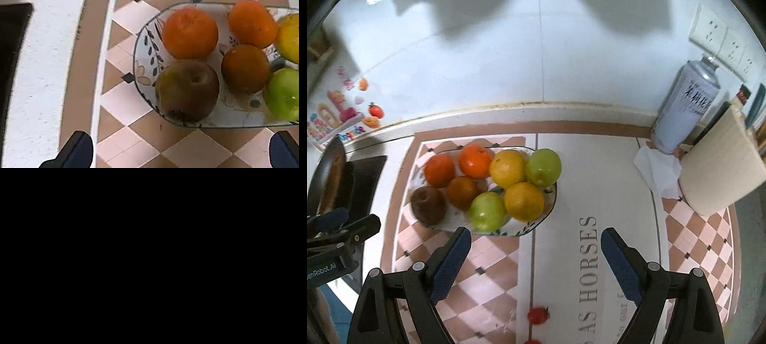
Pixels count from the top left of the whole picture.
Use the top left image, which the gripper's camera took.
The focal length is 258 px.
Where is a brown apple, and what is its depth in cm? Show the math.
Pixel: (187, 90)
Edge pixels: (155, 92), (219, 89)
Size in the image = √((219 - 155)² + (92 - 89)²) = 64 px
Actual size ≈ 6.4 cm
Depth = focal length · actual size / size in the image = 258 · 6.4 / 64 = 25.8 cm
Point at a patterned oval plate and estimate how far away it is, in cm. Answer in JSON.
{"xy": [147, 38], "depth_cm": 31.0}
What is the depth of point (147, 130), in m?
0.291
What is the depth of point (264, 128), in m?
0.293
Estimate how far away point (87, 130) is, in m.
0.289
